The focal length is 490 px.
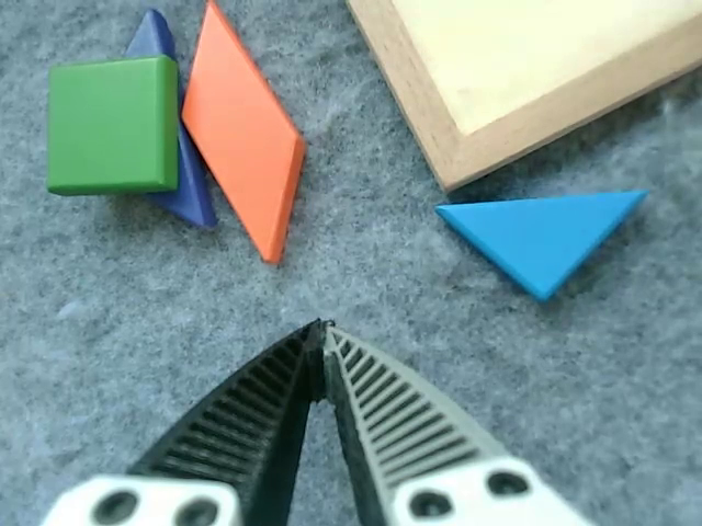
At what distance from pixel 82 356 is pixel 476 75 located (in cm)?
13.3

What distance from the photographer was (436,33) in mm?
125

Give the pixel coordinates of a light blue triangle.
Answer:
(543, 230)

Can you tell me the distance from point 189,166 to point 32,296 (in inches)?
2.55

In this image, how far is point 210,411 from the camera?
0.305 ft

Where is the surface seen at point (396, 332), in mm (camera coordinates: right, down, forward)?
(12, 18, 127)

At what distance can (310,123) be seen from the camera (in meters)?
0.134

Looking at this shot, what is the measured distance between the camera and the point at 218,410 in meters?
0.093

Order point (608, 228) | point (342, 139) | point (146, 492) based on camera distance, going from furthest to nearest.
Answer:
point (342, 139), point (608, 228), point (146, 492)

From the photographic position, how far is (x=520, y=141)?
0.386ft

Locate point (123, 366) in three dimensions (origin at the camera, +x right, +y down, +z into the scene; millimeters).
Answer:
(-65, 29, 141)

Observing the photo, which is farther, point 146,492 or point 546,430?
point 546,430

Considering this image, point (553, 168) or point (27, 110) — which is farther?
point (27, 110)

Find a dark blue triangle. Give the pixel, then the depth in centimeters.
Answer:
(188, 176), 13.2 centimeters

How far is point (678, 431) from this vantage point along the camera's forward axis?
11.3 cm

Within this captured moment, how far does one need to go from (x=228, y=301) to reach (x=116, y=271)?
3.5 cm

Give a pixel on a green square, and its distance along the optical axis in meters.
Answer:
(112,124), 0.128 meters

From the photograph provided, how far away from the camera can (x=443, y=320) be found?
124mm

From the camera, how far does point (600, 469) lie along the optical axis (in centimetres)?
11.6

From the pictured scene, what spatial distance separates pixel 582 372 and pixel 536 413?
1.5cm

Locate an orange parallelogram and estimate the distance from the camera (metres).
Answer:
[242, 130], 0.129 metres
